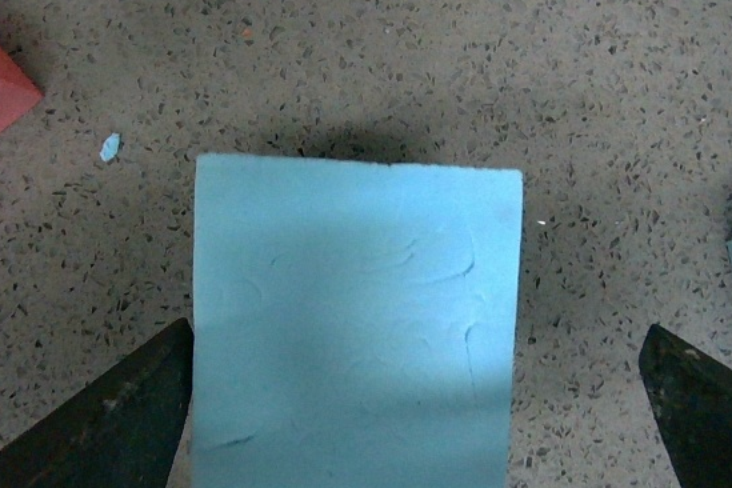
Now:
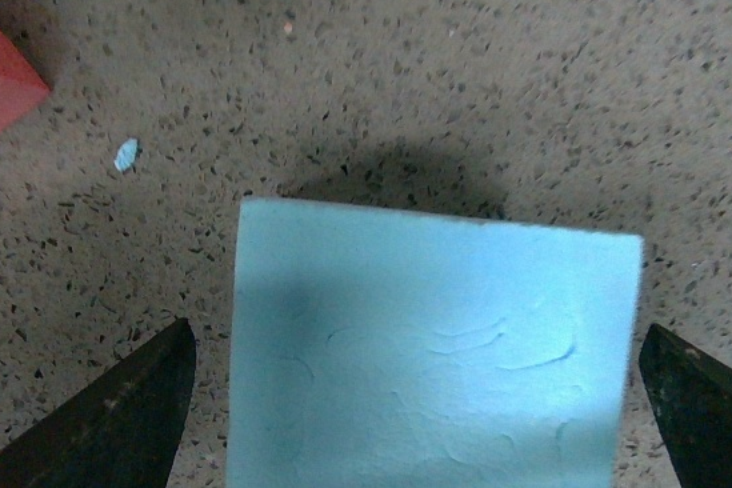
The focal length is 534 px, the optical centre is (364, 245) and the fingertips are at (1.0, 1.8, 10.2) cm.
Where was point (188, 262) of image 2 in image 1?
[167, 238]
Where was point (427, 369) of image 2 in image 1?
[354, 286]
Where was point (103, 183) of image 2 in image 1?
[91, 173]
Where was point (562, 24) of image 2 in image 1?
[483, 19]
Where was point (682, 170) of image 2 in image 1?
[598, 139]
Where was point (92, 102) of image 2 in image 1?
[79, 103]
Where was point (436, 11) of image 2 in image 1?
[373, 13]
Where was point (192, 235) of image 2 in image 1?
[170, 215]
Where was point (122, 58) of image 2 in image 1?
[103, 65]
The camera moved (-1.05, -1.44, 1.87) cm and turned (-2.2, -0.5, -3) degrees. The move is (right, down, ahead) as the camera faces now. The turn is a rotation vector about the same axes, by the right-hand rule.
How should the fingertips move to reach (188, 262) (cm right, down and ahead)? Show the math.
In image 1: (167, 238)
Lens distortion: small
Without the rotation = (167, 238) rotated by (2.2, 0.5, 3) degrees = (173, 207)
Parallax in y = 207 − 262 = -55 px
Pixels from centre = 207 − 245 = -38 px
Depth = (focal length × move down − pixels from centre × move ahead) / parallax = (534 × (-1.44) − (-38) × 1.87) / (-55) = (-768.96 − (-71.06)) / (-55) = -697.9 / (-55) = 12.7 cm
Right of the camera = (x − centre x) × depth / focal length = (188 − 364) × 12.7 / 534 = -4.2 cm
Down from the camera = (y − centre y) × depth / focal length = (262 − 245) × 12.7 / 534 = 0.4 cm
From the fingertips = (right, down, depth) − fingertips = (-4.2, 0.4, 12.7) − (1.0, 1.8, 10.2) = (-5.2, -1.4, 2.5) cm
Between the fingers? no
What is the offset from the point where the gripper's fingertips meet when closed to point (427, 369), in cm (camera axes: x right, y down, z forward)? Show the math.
In image 1: (354, 286)
Lens distortion: small
Without the rotation = (354, 286) rotated by (2.2, 0.5, 3) degrees = (357, 265)
Parallax in y = 265 − 369 = -104 px
Pixels from centre = 265 − 245 = 20 px
Depth = (focal length × move down − pixels from centre × move ahead) / parallax = (534 × (-1.44) − 20 × 1.87) / (-104) = (-768.96 − 37.4) / (-104) = -806.36 / (-104) = 7.8 cm
Right of the camera = (x − centre x) × depth / focal length = (427 − 364) × 7.8 / 534 = 0.9 cm
Down from the camera = (y − centre y) × depth / focal length = (369 − 245) × 7.8 / 534 = 1.8 cm
From the fingertips = (right, down, depth) − fingertips = (0.9, 1.8, 7.8) − (1.0, 1.8, 10.2) = (-0.1, 0.0, -2.4) cm
Between the fingers? maybe
